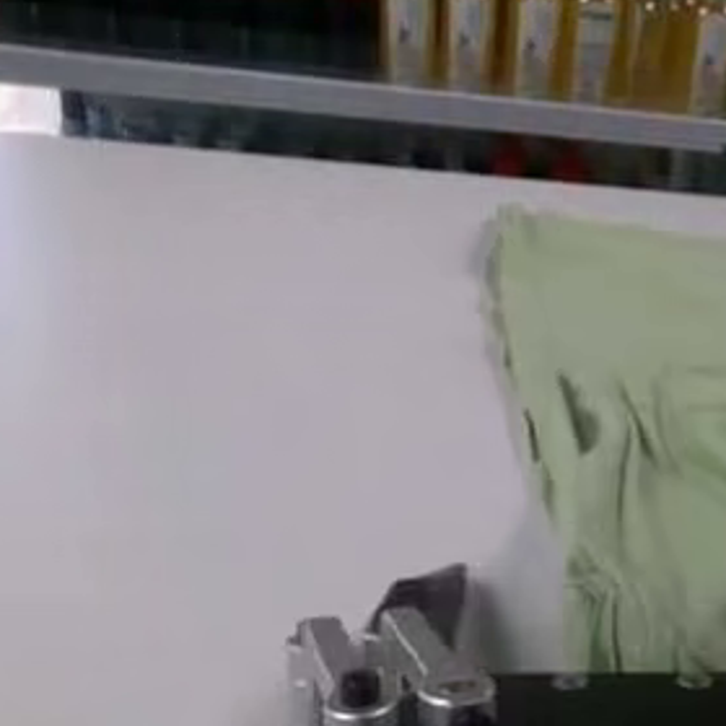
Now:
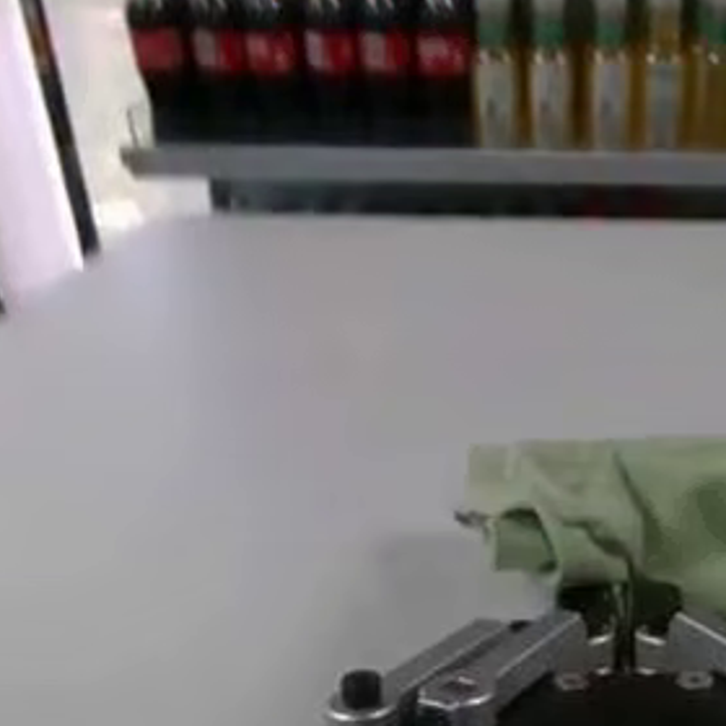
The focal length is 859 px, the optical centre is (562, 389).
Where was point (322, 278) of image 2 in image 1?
[206, 235]
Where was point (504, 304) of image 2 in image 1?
[442, 285]
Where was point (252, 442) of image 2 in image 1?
[107, 478]
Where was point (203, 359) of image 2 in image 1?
[38, 343]
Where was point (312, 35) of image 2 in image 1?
out of view
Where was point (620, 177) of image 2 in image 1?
[542, 128]
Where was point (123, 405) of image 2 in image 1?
out of view
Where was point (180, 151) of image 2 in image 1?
[20, 51]
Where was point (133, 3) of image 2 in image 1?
out of view
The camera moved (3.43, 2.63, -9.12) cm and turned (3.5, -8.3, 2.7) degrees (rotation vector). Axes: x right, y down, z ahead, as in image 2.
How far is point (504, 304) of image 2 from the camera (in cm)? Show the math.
In image 1: (442, 285)
Lens distortion: small
With the camera's turn undone = (442, 285) rotated by (-3.5, 8.3, -2.7) degrees = (564, 342)
Parallax in x = 564 − 504 = 60 px
Pixels from centre = 564 − 562 = 2 px
Depth = (focal length × move right − pixels from centre × move ahead) / parallax = (859 × 3.43 − 2 × (-9.12)) / 60 = (2946.37 − (-18.24)) / 60 = 2964.61 / 60 = 49.4 cm
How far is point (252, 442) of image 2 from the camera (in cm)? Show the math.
In image 1: (107, 478)
Lens distortion: small
With the camera's turn undone = (107, 478) rotated by (-3.5, 8.3, -2.7) degrees = (258, 542)
Parallax in y = 542 − 442 = 100 px
Pixels from centre = 542 − 389 = 153 px
Depth = (focal length × move down − pixels from centre × move ahead) / parallax = (859 × 2.63 − 153 × (-9.12)) / 100 = (2259.17 − (-1395.36)) / 100 = 3654.53 / 100 = 36.5 cm
